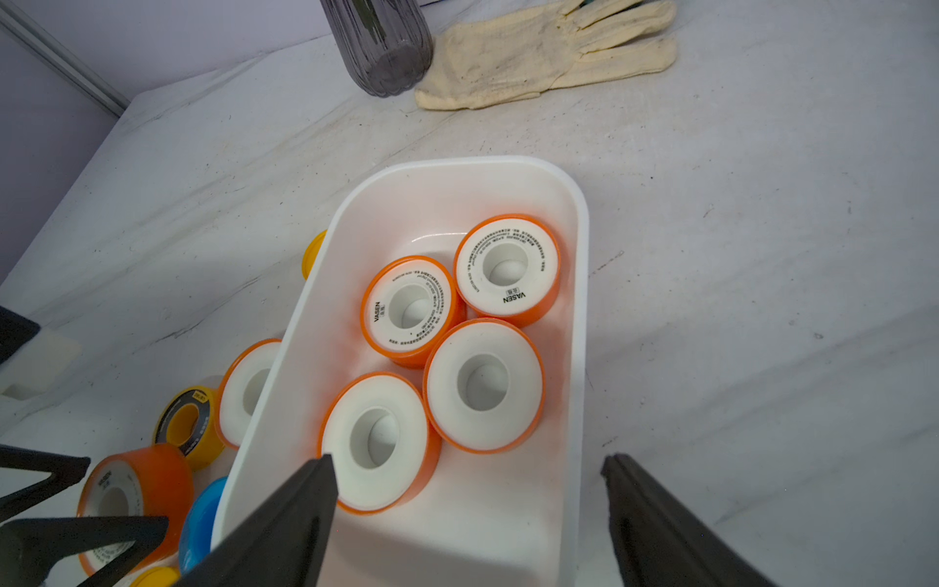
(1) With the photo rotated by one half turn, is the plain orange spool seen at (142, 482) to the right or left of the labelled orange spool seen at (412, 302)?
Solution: Right.
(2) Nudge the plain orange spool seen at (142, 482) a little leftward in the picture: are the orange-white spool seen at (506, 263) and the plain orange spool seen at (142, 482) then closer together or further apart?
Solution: Further apart.
